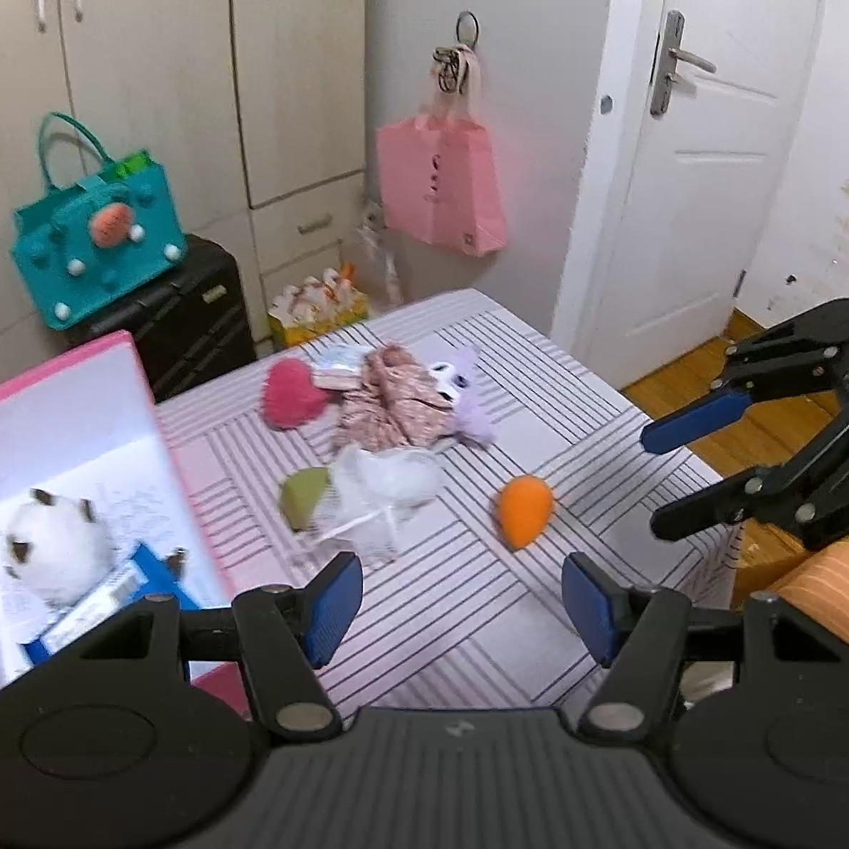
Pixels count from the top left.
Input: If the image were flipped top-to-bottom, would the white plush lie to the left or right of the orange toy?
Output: left
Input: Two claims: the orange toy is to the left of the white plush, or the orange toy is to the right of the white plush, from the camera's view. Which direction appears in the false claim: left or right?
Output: left
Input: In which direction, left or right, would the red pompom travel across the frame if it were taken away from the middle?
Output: left
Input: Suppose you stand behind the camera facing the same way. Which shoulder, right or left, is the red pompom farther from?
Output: right
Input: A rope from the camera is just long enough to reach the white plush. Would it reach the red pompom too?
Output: no
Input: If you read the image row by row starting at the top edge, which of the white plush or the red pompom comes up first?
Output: the red pompom
